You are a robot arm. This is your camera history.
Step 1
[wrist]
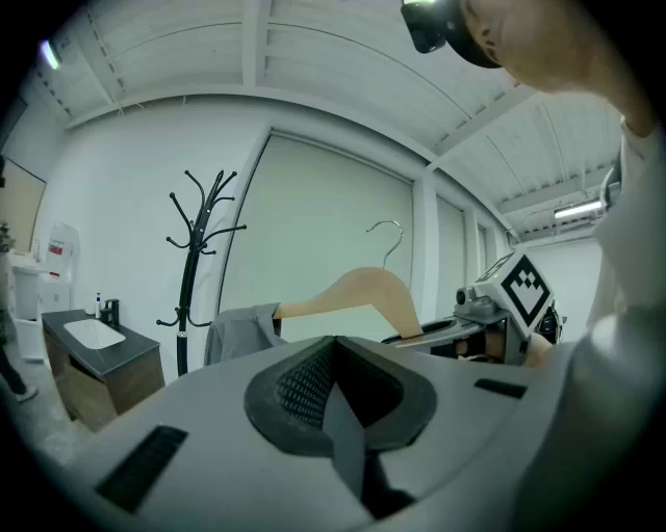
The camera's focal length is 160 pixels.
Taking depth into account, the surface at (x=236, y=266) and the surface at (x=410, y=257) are 148.8cm apart.
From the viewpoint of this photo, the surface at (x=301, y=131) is 113.7cm away.
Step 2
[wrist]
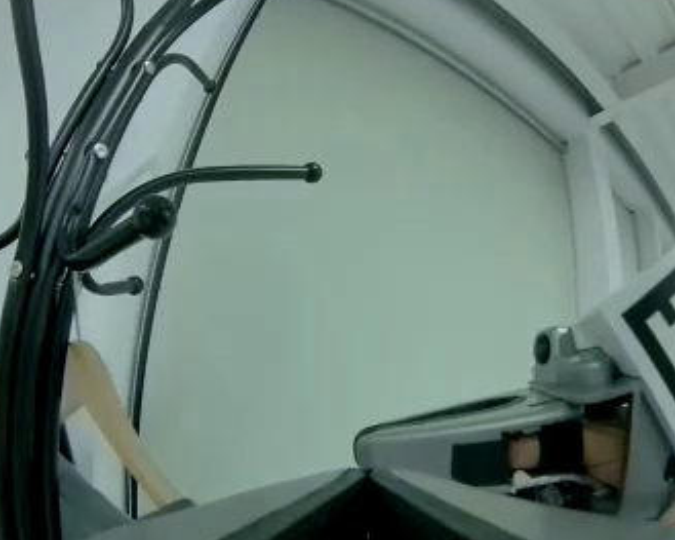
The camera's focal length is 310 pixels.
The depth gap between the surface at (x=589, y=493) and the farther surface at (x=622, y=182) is 145.1cm.
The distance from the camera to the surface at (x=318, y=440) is 64.9cm.
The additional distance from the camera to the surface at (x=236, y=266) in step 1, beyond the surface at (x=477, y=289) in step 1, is 83.8cm.
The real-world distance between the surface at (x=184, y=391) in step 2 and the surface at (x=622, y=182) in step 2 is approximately 249.2cm.
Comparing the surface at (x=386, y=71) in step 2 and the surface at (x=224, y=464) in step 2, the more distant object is the surface at (x=386, y=71) in step 2.
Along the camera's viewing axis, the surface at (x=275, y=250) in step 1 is 107.5cm out.
